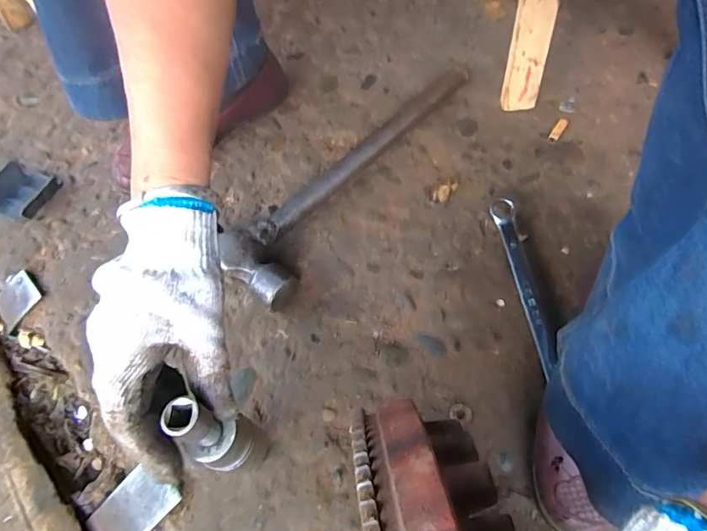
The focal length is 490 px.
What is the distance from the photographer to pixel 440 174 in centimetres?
54.5

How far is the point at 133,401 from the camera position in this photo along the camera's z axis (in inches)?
10.78

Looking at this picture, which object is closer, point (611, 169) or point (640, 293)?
point (640, 293)

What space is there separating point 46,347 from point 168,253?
296 mm

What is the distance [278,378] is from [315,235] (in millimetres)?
154

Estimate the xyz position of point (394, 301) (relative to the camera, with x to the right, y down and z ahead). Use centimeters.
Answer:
(3.9, 3.4, 46.7)

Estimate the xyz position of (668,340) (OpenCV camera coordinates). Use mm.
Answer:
(121, 29, 186)

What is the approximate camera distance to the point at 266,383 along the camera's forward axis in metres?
0.432

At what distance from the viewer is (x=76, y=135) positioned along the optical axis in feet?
2.069

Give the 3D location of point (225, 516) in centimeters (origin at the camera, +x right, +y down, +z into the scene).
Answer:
(-9.7, 19.1, 37.4)

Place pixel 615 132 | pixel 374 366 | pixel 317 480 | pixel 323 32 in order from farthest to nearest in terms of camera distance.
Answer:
pixel 323 32 > pixel 615 132 > pixel 374 366 > pixel 317 480

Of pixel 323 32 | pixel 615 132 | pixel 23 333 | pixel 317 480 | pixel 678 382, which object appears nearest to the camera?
pixel 678 382

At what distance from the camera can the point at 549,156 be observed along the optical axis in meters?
0.541

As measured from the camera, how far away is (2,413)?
43.1 cm

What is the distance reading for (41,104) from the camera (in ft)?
2.200

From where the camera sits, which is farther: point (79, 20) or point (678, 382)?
point (79, 20)

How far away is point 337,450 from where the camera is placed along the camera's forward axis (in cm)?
39.6

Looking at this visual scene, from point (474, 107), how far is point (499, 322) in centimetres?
29.0

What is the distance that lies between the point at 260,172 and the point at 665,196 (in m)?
0.418

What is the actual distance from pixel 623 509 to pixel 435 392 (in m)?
0.190

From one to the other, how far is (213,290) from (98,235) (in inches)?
12.28

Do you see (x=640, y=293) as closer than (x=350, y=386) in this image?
Yes

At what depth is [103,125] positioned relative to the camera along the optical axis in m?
0.638
